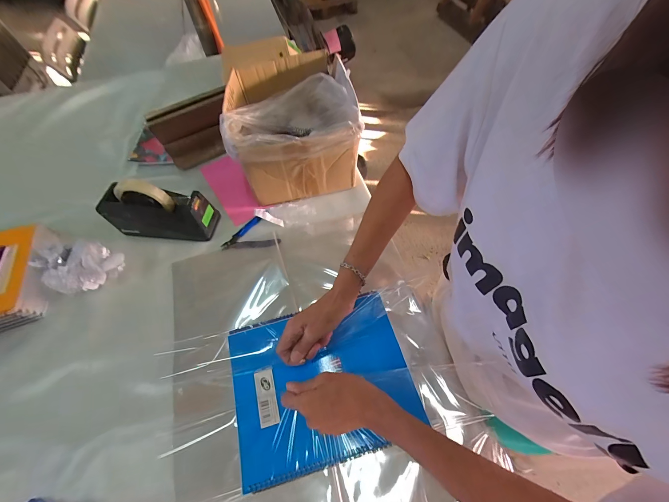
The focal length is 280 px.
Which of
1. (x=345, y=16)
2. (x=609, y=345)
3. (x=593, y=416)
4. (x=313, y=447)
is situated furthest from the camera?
(x=345, y=16)

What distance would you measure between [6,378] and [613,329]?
2.563 ft

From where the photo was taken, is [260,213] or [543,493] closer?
[543,493]

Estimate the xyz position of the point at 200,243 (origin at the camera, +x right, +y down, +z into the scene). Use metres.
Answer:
(-0.280, -0.015, 0.590)

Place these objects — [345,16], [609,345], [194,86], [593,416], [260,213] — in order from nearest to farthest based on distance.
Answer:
[609,345], [593,416], [260,213], [194,86], [345,16]

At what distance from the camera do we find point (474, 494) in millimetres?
256

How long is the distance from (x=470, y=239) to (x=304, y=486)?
1.316 feet

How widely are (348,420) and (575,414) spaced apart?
0.205m

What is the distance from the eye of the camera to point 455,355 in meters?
0.447

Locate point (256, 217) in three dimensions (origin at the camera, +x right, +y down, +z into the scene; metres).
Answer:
(-0.169, -0.072, 0.612)

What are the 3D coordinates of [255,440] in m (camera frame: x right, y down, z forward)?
(-0.105, 0.252, 0.376)

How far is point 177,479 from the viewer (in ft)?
1.274

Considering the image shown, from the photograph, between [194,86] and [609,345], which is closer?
[609,345]

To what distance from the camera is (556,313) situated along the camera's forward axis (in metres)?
0.217

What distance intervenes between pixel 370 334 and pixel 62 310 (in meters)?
0.559

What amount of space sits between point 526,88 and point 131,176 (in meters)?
0.786

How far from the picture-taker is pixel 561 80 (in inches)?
6.94

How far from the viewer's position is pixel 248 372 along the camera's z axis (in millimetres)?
410

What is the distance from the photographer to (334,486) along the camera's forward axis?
0.392 meters

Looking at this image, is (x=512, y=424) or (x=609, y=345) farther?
(x=512, y=424)

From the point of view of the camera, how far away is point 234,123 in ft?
1.735

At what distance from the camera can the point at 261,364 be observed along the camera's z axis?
0.410 m

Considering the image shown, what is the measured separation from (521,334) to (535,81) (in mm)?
200
